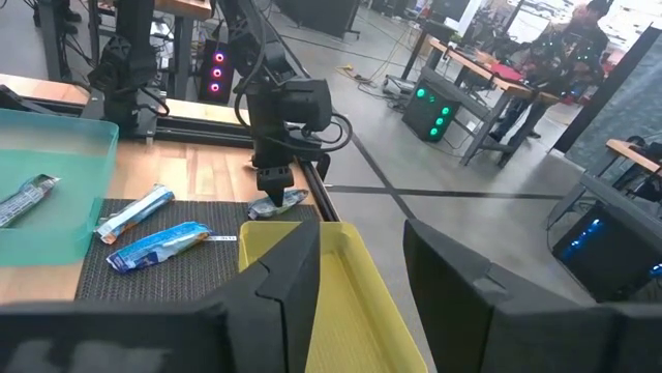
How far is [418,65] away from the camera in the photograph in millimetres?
4934

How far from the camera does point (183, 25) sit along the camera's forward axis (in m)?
2.144

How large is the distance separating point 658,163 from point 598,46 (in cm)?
189.1

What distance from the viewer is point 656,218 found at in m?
2.091

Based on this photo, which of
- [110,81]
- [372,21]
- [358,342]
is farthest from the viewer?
[372,21]

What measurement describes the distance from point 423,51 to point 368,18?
177.6 centimetres

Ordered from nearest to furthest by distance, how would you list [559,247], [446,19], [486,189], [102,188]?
[102,188] → [559,247] → [486,189] → [446,19]

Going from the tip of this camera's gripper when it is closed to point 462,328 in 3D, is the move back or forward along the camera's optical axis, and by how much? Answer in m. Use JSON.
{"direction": "back", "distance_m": 0.041}

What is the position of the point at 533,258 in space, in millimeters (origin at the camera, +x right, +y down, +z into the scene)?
(1437, 527, 2348)

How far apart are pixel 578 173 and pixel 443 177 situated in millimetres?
2588

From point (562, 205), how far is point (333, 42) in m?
4.352

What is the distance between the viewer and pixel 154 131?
65.7 cm

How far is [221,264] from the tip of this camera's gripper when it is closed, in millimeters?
423

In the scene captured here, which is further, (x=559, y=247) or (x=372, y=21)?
(x=372, y=21)

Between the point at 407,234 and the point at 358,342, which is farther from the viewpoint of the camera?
the point at 358,342

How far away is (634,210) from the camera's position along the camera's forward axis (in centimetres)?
211.2

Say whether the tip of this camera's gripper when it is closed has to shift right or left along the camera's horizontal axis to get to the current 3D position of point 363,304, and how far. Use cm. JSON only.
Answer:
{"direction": "right", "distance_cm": 3.8}

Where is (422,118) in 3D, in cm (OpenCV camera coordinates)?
(101.5, -72.2, 368.4)

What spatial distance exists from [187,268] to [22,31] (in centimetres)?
329.7

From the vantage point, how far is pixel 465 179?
121.85 inches

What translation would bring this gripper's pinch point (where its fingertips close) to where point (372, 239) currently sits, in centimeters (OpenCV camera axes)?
(24.0, 31.1, 187.2)

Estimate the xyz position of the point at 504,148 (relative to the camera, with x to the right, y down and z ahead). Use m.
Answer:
(1.852, -0.378, 3.543)

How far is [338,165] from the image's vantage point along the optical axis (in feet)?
8.435

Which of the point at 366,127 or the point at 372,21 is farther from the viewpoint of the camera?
the point at 372,21

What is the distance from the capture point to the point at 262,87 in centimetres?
49.3

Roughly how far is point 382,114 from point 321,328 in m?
3.581

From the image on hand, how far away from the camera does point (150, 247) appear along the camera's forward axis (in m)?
0.445
